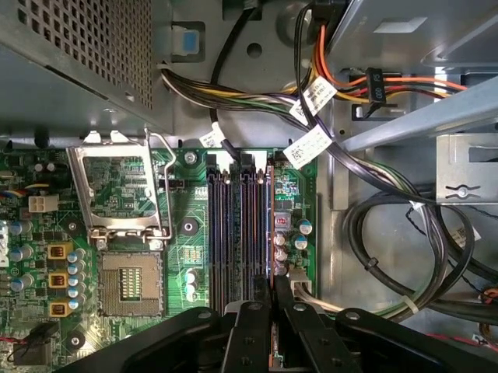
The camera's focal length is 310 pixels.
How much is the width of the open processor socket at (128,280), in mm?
I'd put it at 41 mm.

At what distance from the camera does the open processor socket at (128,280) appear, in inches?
Around 7.7 in.

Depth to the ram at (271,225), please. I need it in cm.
It's roughly 18.6 cm from the lens.

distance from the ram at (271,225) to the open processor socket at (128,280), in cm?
It comes to 9.9 cm.

